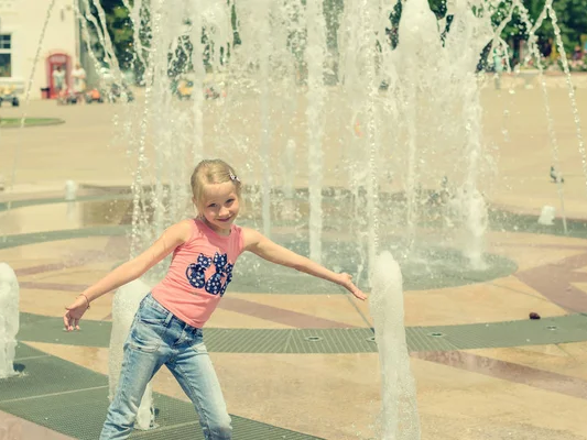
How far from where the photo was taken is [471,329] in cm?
836

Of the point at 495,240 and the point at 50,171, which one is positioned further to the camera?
the point at 50,171

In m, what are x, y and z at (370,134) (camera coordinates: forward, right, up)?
(9.45, 0.62, 0.69)

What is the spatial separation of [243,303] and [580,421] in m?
3.87

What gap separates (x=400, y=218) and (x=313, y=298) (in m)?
4.87

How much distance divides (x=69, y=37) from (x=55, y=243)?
41.0 metres

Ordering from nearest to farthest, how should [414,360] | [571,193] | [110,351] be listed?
[110,351] < [414,360] < [571,193]

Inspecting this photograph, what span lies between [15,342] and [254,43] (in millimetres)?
6486

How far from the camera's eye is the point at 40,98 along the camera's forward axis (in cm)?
5041

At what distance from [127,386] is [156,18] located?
6932mm

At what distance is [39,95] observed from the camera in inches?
2003

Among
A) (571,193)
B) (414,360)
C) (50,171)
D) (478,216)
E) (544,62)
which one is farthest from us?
(544,62)

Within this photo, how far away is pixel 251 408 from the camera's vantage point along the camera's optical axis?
6432mm

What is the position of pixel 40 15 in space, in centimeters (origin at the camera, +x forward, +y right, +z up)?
(5163, -1116, 900)

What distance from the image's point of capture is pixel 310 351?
7.72m

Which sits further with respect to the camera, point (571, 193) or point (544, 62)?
point (544, 62)

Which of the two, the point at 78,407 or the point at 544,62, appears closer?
the point at 78,407

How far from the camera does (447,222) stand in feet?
43.4

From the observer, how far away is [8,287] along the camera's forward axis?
23.4ft

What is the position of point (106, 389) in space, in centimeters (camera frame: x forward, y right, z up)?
(673, -108, -98)

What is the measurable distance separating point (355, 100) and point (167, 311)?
25.1 ft

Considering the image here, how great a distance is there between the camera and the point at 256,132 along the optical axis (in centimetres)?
2571

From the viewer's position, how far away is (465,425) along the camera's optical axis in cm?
608
